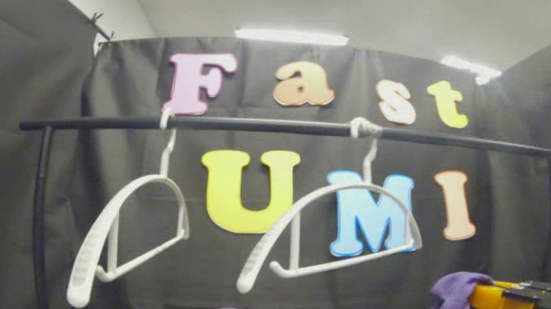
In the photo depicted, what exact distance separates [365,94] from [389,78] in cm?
13.5

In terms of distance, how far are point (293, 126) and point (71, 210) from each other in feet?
3.277

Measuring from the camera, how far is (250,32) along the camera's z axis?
9.746 ft

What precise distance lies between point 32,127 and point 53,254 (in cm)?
73.8

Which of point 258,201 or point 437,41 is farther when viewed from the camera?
point 437,41

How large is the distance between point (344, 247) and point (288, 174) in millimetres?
328

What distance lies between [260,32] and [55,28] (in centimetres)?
235.0

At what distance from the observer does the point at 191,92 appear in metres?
1.170

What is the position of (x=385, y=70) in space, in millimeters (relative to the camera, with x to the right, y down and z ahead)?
(480, -412, 1211)

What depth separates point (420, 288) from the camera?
0.790 meters

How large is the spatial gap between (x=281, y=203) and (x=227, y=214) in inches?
6.93

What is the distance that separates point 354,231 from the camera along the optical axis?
872mm

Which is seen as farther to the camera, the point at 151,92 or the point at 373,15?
the point at 373,15

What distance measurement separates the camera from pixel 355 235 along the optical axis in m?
0.867

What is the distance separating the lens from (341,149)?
1.040 metres

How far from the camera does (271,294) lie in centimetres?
76.4

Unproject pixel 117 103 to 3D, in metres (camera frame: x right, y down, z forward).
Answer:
(-0.640, -0.253, 1.116)

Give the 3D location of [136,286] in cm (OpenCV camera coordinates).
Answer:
(-41.1, 45.1, 76.6)

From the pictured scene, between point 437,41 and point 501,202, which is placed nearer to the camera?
point 501,202

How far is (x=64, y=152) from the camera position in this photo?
942 mm

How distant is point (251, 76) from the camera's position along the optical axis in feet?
4.066

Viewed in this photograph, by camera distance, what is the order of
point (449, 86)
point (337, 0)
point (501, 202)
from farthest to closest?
1. point (337, 0)
2. point (449, 86)
3. point (501, 202)

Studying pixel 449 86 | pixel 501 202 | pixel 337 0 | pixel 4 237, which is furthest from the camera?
pixel 337 0
